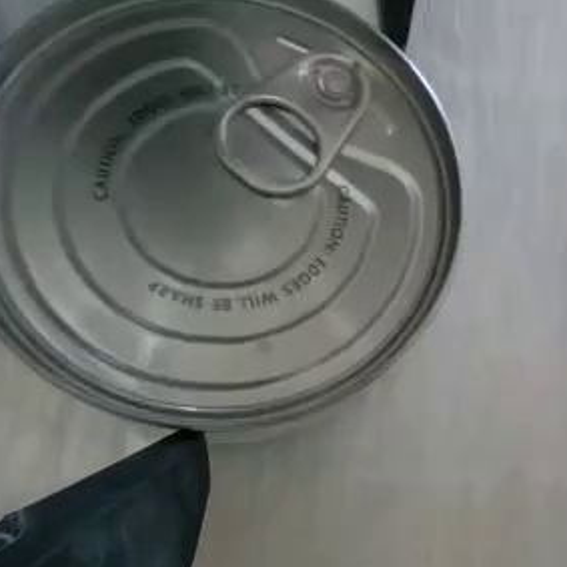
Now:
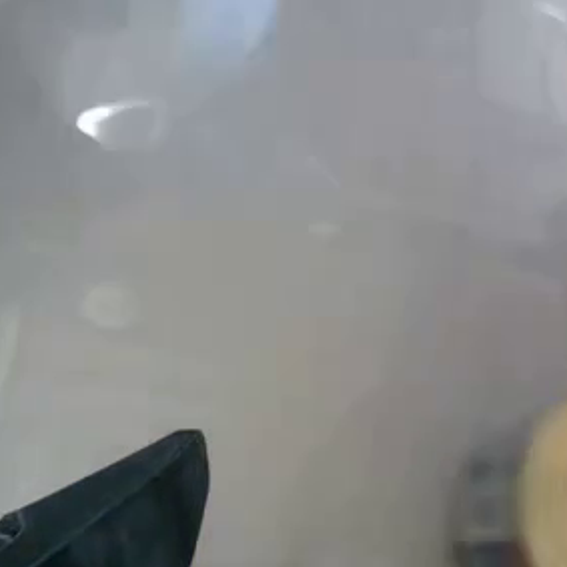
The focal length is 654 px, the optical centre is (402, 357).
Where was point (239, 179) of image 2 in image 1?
hidden
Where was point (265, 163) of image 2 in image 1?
hidden
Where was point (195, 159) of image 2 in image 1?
hidden
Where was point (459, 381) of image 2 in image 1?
out of view
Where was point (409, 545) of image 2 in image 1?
out of view
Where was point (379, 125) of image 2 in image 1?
[500, 135]
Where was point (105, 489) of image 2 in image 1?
on the gripper
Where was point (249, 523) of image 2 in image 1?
out of view
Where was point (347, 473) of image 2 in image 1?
out of view
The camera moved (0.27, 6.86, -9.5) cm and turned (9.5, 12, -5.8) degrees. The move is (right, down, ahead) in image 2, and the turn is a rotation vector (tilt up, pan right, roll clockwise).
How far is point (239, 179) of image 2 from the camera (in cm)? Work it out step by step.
Same point in image 1: hidden, so can't triangulate
Depth ≈ 23.0 cm
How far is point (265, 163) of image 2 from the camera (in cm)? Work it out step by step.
Same point in image 1: hidden, so can't triangulate
Depth ≈ 23.7 cm
